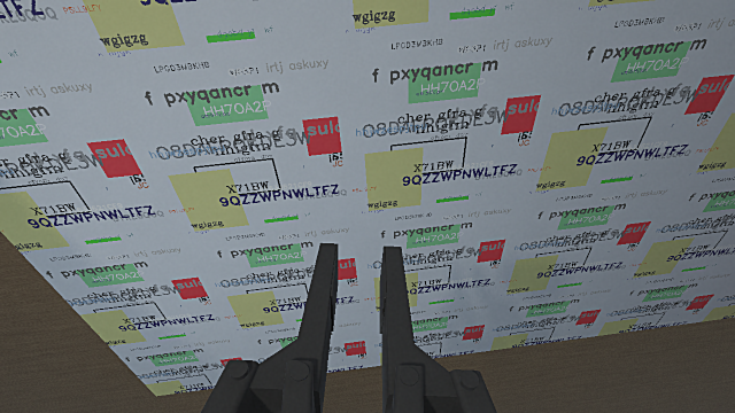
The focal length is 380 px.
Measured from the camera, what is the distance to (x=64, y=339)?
6.043 ft

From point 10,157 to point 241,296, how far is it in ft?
1.114

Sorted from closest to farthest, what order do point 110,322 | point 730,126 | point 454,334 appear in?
point 730,126 < point 110,322 < point 454,334

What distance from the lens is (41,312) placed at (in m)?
1.705

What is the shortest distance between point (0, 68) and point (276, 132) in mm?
262

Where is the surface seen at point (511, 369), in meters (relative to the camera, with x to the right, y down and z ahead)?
(0.973, 1.105, 2.578)

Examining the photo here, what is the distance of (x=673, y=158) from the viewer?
1.748 feet

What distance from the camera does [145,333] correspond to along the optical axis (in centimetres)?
65.3

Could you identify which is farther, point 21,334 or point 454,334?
point 21,334

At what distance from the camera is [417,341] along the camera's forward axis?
767mm

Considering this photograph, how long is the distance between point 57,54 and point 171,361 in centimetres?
56.8

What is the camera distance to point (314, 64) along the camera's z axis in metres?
0.396

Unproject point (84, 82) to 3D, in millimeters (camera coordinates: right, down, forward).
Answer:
(-283, -125, 382)

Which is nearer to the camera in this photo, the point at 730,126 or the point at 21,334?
the point at 730,126

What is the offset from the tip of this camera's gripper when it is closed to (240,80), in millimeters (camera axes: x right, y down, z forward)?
(-130, -152, 260)

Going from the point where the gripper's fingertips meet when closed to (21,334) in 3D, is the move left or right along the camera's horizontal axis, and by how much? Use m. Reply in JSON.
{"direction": "left", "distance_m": 1.615}

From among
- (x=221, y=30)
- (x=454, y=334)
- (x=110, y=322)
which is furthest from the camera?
(x=454, y=334)

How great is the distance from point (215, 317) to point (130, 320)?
13.3cm

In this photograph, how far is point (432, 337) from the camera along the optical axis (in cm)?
76.5

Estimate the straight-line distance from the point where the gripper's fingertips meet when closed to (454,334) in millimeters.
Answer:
693

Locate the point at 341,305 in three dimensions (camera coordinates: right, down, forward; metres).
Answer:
(-0.045, 0.173, 0.665)

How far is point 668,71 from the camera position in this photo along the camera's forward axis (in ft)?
1.464

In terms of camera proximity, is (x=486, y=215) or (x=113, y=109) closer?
(x=113, y=109)

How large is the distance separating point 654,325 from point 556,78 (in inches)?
27.52

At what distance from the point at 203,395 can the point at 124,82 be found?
2455 mm

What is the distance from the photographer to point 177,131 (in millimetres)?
426

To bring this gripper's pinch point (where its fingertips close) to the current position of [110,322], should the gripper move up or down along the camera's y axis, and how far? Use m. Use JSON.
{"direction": "down", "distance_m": 0.170}
